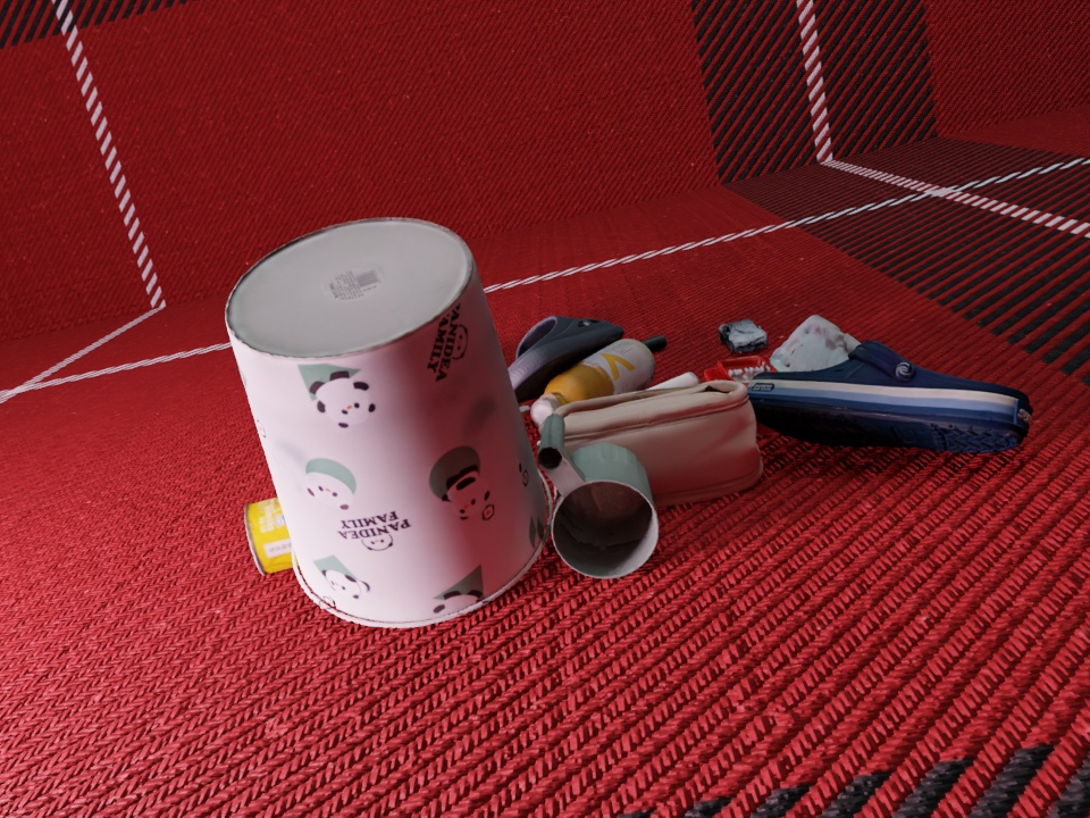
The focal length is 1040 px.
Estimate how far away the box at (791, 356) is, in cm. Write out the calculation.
Endpoints: (706, 368), (849, 357)
Real size: about 15.3 cm
Size in the image = sqrt((849 - 706)^2 + (368 - 357)^2) = 143 px
Distance = focal length * real size / size in the image = 1040 * 15.3 / 143 = 111.3 cm
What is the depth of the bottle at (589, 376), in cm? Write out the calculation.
Endpoints: (530, 406), (654, 359)
Real size: about 15.3 cm
Size in the image = sqrt((654 - 530)^2 + (406 - 359)^2) = 133 px
Distance = focal length * real size / size in the image = 1040 * 15.3 / 133 = 119.6 cm
